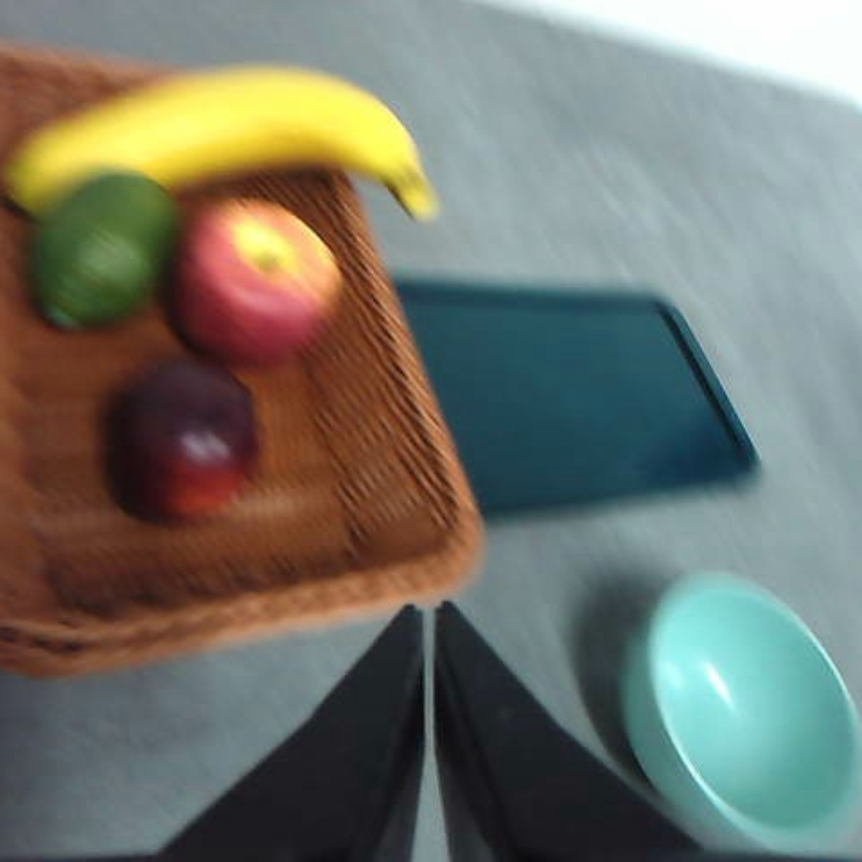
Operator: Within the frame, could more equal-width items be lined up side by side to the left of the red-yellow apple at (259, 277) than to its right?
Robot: No
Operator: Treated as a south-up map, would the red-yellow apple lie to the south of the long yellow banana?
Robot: No
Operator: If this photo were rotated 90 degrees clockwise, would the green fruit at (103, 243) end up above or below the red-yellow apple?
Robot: Above
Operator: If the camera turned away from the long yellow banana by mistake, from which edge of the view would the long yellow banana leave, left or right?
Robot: Left
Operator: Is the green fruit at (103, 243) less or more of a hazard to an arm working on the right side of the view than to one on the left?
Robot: Less
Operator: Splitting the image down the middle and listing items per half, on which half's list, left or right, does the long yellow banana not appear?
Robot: Right
